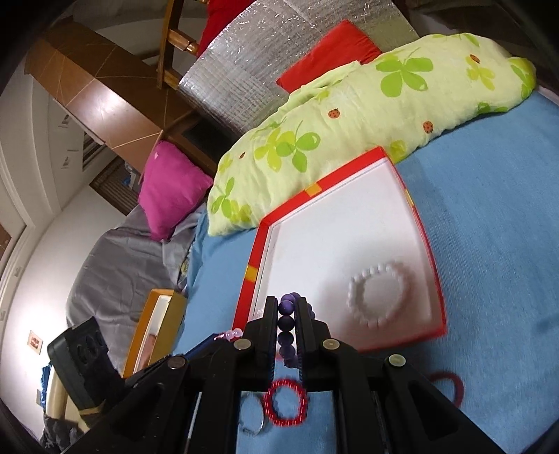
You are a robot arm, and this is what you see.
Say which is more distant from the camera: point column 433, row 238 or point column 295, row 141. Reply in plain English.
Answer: Point column 295, row 141, by depth.
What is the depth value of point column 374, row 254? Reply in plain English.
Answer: Roughly 8.8 inches from the viewpoint.
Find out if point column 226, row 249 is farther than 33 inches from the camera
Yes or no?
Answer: no
